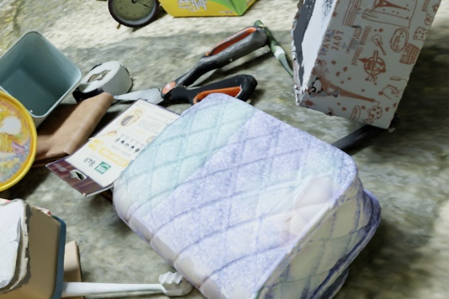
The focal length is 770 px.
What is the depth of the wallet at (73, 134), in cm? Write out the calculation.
Edge pixels: (33, 166), (107, 92)
Actual size ≈ 12.5 cm
Size in pixels = √((107 − 33)² + (166 − 92)²) = 105 px
Depth = focal length × actual size ÷ size in pixels = 770 × 12.5 ÷ 105 = 91.7 cm
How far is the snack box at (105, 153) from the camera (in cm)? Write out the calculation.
Edge pixels: (69, 184), (172, 111)
Actual size ≈ 12.6 cm
Size in pixels = √((172 − 69)² + (184 − 111)²) = 126 px
Depth = focal length × actual size ÷ size in pixels = 770 × 12.6 ÷ 126 = 77.0 cm
